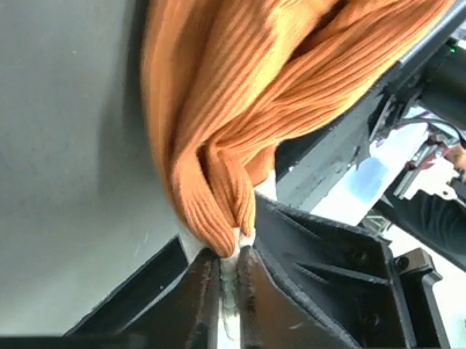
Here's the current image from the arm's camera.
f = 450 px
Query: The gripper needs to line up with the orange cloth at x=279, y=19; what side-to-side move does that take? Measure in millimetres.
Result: right by 12
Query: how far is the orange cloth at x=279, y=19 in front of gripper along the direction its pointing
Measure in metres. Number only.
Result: 0.021
